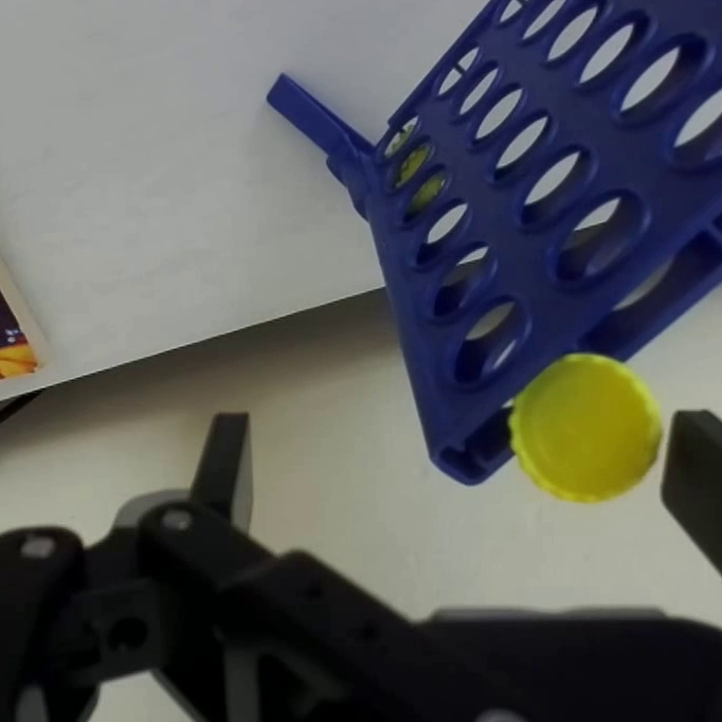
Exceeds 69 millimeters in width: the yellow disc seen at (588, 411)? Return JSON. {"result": false}
